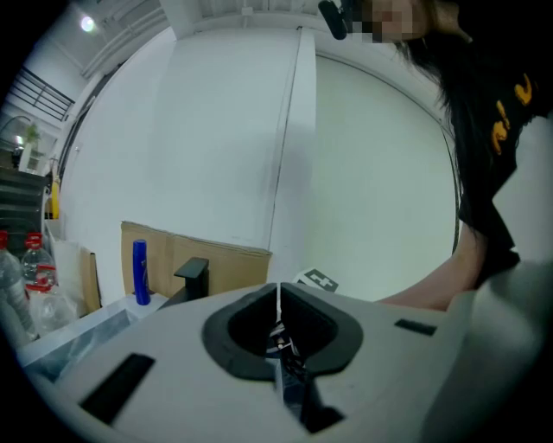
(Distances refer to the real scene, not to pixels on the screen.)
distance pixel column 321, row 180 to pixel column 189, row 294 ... 61.5 cm.
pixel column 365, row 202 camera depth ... 57.9 cm.
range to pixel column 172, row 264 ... 32.0 cm.
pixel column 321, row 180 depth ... 56.6 cm.
